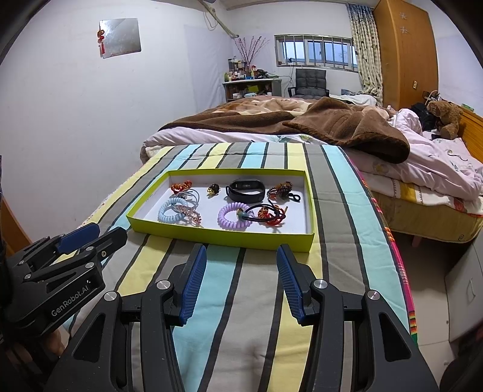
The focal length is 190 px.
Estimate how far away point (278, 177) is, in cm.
32.6
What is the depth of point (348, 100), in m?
1.766
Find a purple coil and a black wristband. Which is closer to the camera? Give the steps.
Purple coil: at (223, 222), depth ≈ 26.4 cm
Black wristband: at (250, 184), depth ≈ 32.9 cm
Depths: 26.4 < 32.9
Closer to the camera: purple coil
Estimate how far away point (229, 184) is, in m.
0.353
